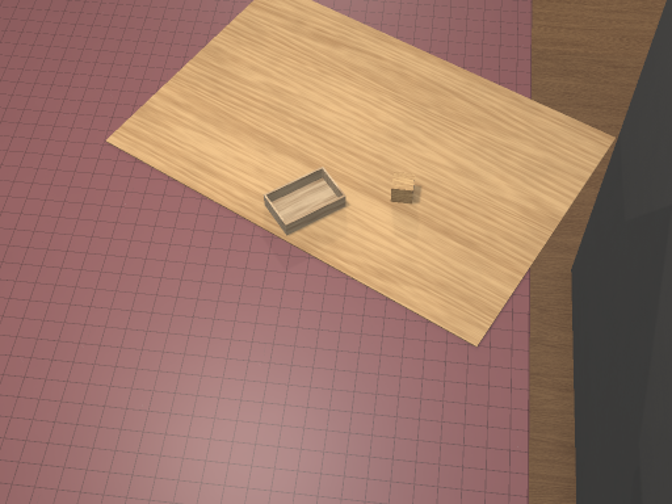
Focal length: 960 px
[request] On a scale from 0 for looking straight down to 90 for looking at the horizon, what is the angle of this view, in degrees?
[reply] 34°
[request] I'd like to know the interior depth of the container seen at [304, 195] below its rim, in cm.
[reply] 1.8 centimeters
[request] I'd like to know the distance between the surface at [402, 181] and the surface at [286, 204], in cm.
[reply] 14.3 centimeters
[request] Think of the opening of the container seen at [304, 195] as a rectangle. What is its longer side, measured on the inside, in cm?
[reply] 7.9 centimeters
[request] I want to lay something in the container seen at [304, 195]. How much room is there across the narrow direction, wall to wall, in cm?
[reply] 4.9 centimeters
